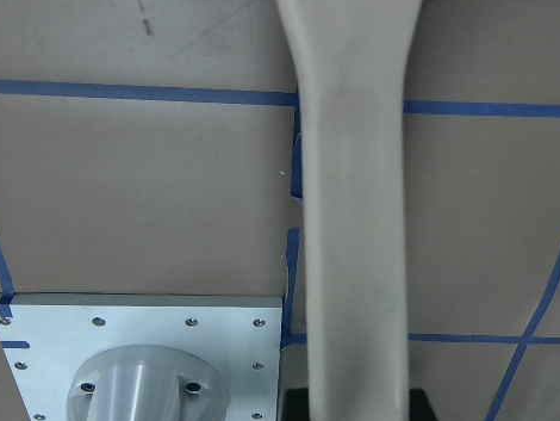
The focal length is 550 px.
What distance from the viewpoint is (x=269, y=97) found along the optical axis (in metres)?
0.387

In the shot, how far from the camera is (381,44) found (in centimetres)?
12.1

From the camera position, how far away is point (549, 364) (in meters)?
0.560

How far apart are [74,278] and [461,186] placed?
33.2 cm

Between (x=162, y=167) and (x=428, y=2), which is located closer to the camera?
(x=428, y=2)

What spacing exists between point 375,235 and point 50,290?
429 millimetres

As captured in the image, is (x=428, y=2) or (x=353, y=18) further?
(x=428, y=2)

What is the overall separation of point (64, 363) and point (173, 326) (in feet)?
0.383

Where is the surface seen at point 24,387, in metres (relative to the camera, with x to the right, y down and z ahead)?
(-0.249, 0.172, 0.548)

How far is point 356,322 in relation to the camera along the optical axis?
127 millimetres

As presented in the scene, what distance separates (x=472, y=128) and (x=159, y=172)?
0.770ft

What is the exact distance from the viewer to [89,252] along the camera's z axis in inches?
18.27

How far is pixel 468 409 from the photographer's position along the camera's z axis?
603mm

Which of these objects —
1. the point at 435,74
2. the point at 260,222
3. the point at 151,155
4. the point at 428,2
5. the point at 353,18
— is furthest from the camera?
the point at 260,222

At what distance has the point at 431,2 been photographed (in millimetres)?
352

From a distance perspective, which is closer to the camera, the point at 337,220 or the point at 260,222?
the point at 337,220

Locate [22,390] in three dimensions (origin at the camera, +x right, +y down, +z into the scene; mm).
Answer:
(-253, 177, 550)

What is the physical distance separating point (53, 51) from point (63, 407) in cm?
36.8

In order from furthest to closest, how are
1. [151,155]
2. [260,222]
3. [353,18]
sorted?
[260,222] → [151,155] → [353,18]

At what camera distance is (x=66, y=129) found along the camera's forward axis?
40.0 cm

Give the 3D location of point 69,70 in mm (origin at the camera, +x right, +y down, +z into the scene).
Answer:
(-138, -92, 375)

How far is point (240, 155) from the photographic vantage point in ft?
1.355

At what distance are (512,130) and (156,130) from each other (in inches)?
10.24
